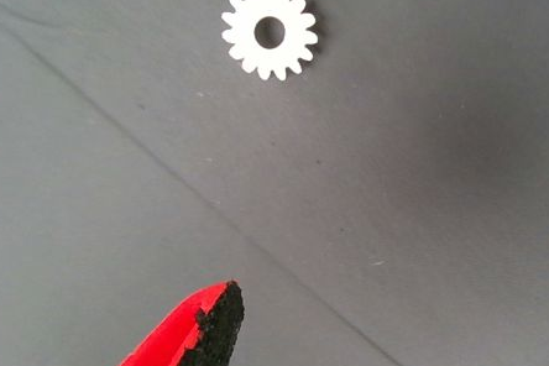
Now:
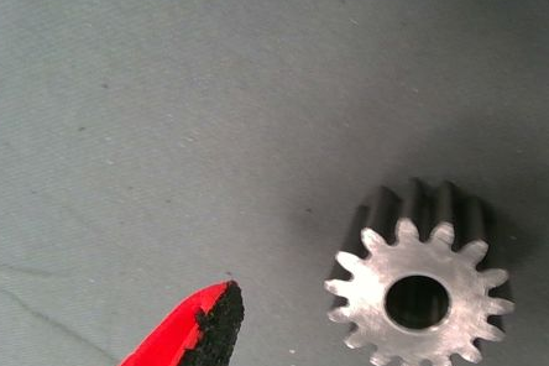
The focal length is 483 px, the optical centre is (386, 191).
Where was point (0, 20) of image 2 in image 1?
out of view
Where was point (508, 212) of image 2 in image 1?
[329, 11]
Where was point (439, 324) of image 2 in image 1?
[281, 47]
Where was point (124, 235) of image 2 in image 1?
[105, 2]
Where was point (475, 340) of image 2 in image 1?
[299, 62]
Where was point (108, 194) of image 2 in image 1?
out of view
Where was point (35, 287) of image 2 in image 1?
[36, 33]
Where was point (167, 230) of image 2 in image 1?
[133, 1]
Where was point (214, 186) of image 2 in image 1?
out of view
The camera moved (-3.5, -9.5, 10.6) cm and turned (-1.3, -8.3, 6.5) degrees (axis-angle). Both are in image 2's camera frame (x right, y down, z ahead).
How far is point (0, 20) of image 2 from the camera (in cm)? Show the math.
In image 1: out of view, so can't triangulate
Estimated depth: about 11.7 cm
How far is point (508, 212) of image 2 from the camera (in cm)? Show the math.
In image 1: (329, 11)
Lens distortion: small
Corrected for the turn = (329, 11) rotated by (1.3, 8.3, -6.5) degrees = (378, 4)
Disparity in y = 4 - 212 = -208 px
Pixels from centre = 4 - 191 = -187 px
Depth = (focal length * move down - pixels from centre * move ahead) / disparity = (483 * (-9.5) - (-187) * 10.6) / (-208) = (-4588.5 - (-1982.2)) / (-208) = -2606.3 / (-208) = 12.5 cm
